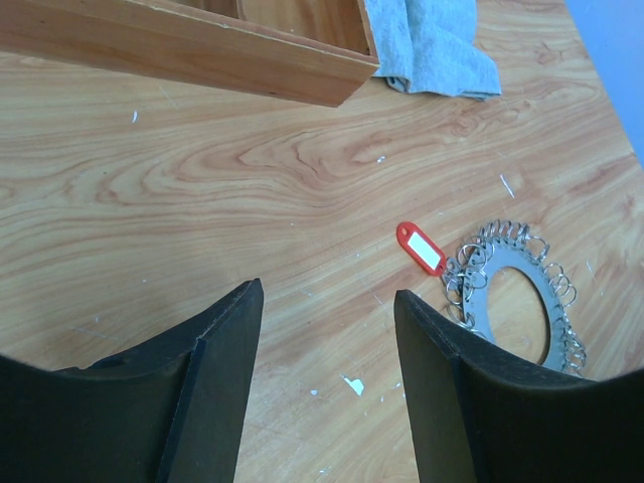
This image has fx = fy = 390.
the spot at column 301, row 94/the spot at column 165, row 243 closer to camera ... spot at column 165, row 243
depth reading for the spot at column 249, row 223 (centimeters) ... 22.1
camera-to-spot at column 521, row 111 distance (centimeters) ... 43.2
the spot at column 516, row 261 vs the spot at column 388, row 356 closest ... spot at column 388, row 356
range to the spot at column 504, row 324 (centimeters) ... 31.8
measured distance the spot at column 521, row 111 to the spot at column 504, row 324 (centimeters) ... 25.2
